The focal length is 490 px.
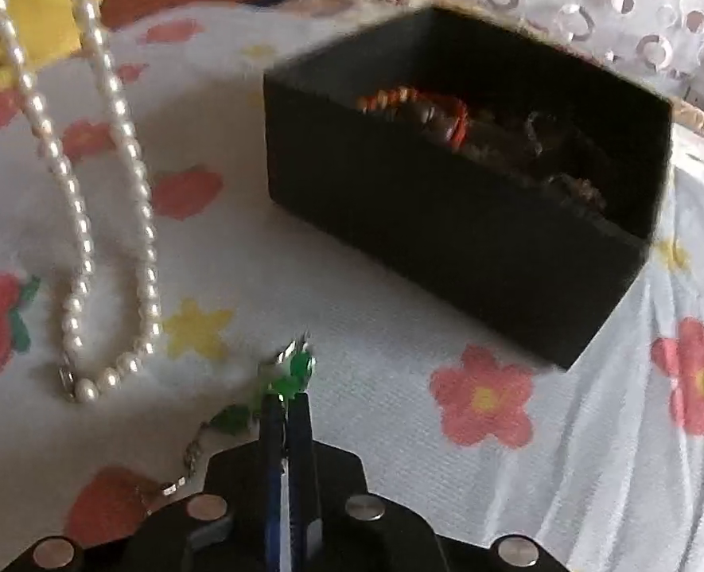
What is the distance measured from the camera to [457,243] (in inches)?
5.61

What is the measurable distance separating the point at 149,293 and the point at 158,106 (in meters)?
0.14

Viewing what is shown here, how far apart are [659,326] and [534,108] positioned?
114 millimetres

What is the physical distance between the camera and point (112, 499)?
110 millimetres

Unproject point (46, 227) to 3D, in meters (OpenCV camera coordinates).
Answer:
(-0.126, -0.025, 0.174)

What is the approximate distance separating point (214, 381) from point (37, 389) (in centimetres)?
5.8

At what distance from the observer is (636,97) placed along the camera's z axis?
179 mm

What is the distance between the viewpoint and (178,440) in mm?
124

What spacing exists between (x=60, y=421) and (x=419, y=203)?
4.92 inches

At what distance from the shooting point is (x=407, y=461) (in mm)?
127

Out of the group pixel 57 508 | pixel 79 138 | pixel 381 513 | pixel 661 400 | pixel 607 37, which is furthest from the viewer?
pixel 607 37

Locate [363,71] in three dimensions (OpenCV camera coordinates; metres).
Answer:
(0.007, -0.088, 0.189)

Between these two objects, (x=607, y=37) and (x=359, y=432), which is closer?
(x=359, y=432)

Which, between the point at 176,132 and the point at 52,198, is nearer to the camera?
the point at 52,198

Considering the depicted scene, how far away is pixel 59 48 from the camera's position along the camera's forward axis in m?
0.49

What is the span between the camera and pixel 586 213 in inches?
4.33

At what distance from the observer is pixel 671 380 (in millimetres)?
149

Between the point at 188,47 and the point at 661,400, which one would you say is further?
the point at 188,47

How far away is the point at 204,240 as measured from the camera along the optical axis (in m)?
0.17

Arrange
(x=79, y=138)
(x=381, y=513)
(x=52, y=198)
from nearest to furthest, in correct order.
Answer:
1. (x=381, y=513)
2. (x=52, y=198)
3. (x=79, y=138)

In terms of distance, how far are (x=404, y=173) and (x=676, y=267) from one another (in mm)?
143

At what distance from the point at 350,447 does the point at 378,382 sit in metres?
0.02

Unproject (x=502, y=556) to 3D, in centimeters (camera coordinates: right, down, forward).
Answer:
(2.5, 4.2, 6.6)
